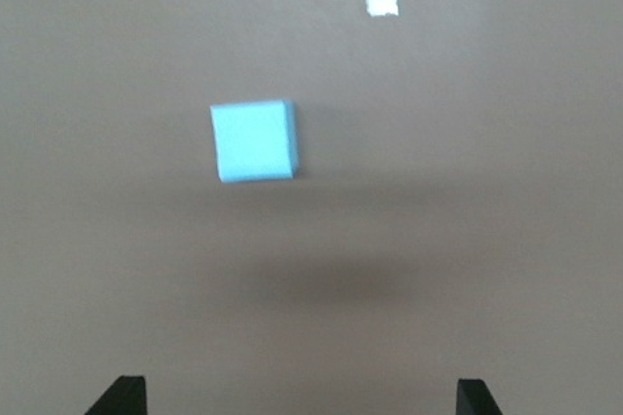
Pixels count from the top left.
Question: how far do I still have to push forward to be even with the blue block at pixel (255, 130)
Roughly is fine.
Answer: 11 inches.

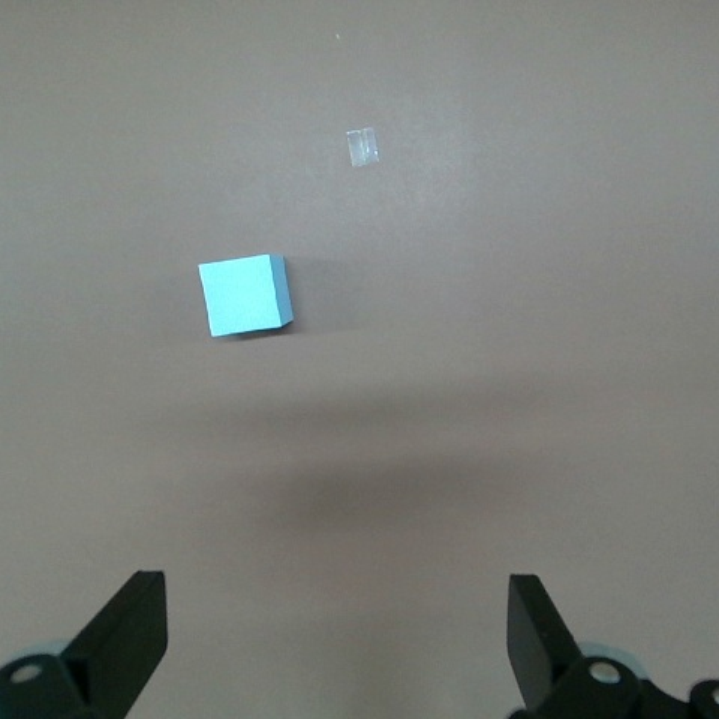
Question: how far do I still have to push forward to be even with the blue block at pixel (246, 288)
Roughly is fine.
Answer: 13 inches.

